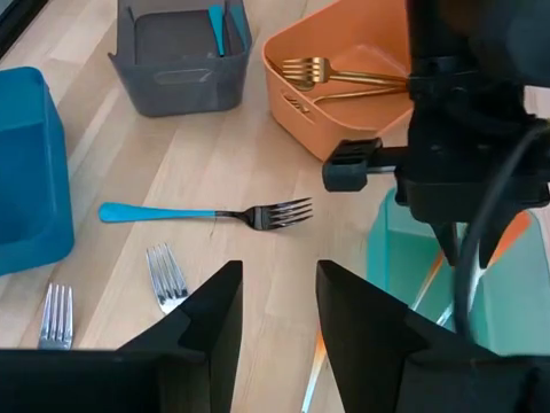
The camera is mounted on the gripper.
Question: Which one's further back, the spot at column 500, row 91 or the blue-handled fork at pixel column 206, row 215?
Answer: The blue-handled fork at pixel column 206, row 215.

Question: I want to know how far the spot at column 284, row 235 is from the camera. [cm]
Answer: Roughly 36 cm.

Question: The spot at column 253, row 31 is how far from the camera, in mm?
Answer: Roughly 485 mm.

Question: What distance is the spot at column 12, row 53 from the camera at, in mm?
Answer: Roughly 427 mm.

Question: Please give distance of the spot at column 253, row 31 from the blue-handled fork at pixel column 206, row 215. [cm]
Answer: Roughly 27 cm.

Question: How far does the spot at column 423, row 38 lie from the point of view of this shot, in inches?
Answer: Roughly 8 in.

